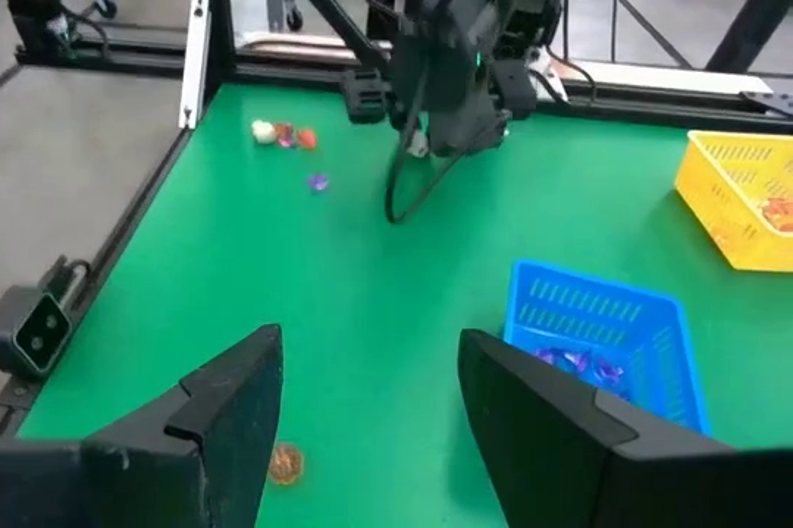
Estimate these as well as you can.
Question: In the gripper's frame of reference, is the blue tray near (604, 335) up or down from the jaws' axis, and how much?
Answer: Down: 11.7 cm.

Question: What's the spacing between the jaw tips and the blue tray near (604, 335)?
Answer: 31.4 cm.

